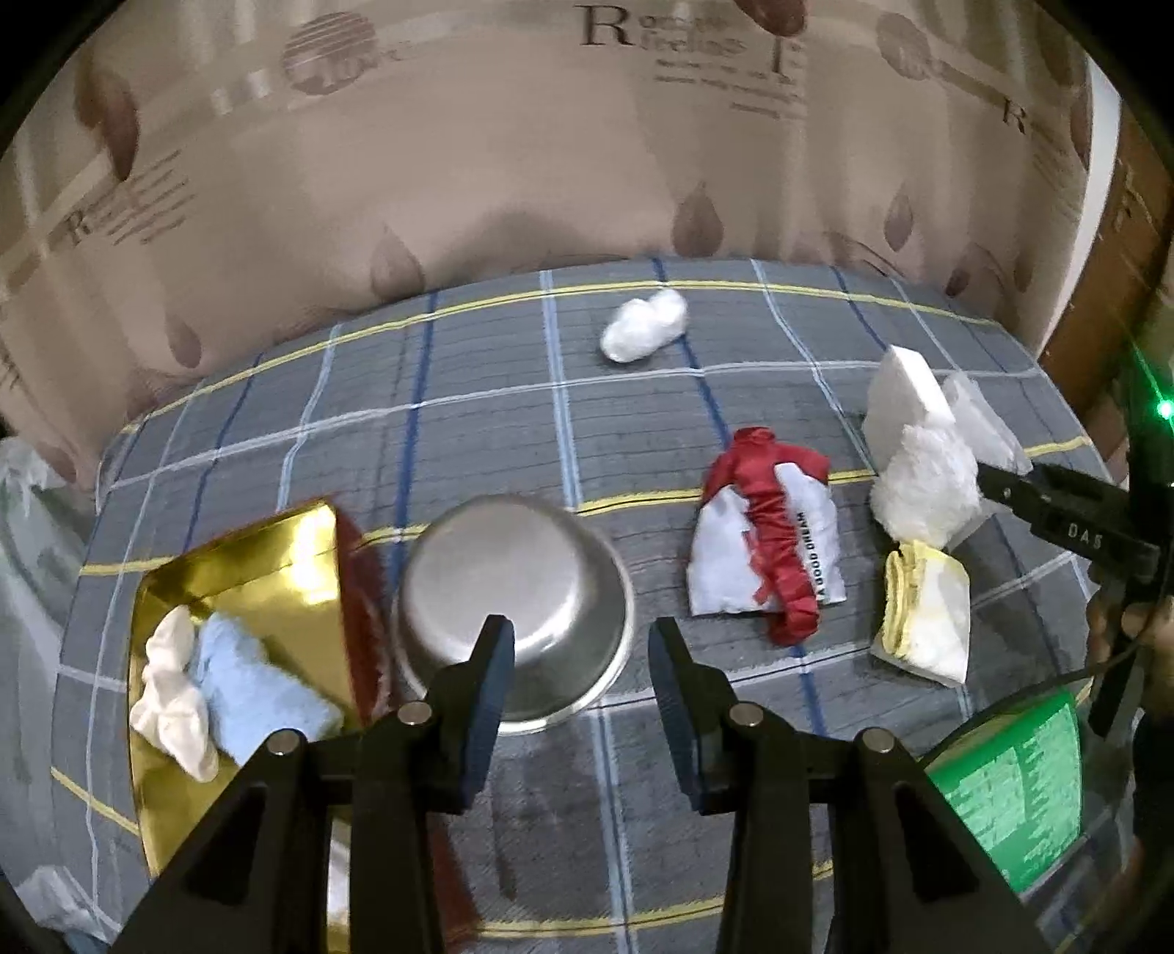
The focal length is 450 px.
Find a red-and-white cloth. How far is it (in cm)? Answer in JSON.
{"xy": [764, 538], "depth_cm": 21.3}
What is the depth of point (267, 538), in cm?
21.4
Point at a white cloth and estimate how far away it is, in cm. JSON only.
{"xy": [642, 326], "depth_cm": 30.3}
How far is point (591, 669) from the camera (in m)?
0.194
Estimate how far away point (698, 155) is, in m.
0.293
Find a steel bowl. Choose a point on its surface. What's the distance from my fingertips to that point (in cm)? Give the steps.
Where the fingertips would meet: pixel (578, 623), depth ≈ 13.1 cm
Steel bowl: pixel (519, 558), depth ≈ 19.3 cm
Ahead = object depth - fingertip depth = 19.3 - 13.1 = 6.2 cm
Right of the fingertips ≈ -2.5 cm
Down from the fingertips ≈ -1.2 cm
Total distance = √(ahead² + right² + down²) = √(6.2² + (-2.5)² + (-1.2)²) = 6.8 cm
